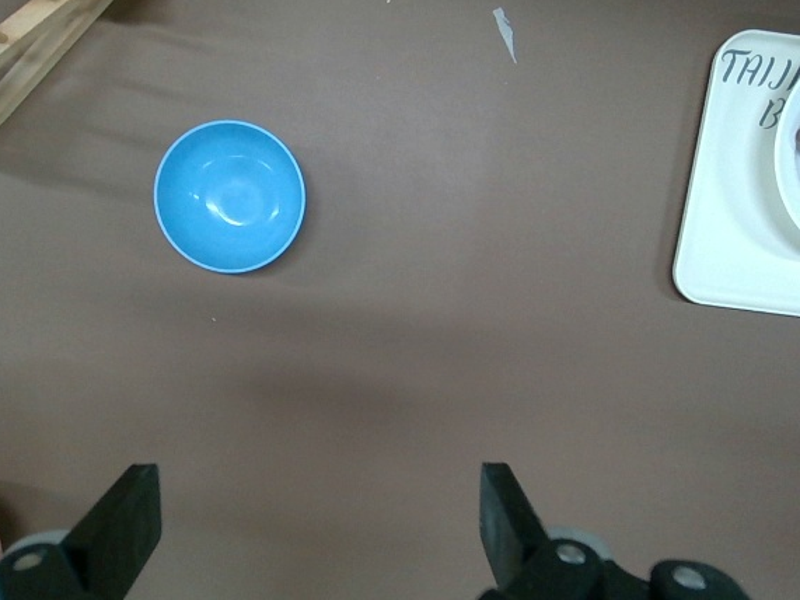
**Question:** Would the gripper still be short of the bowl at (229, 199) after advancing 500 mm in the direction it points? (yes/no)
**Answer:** no

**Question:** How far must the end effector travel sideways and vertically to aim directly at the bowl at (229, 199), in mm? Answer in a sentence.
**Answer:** Go 112 mm to the left and 98 mm up.

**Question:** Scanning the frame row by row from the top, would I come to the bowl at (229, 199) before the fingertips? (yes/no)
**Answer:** Yes.

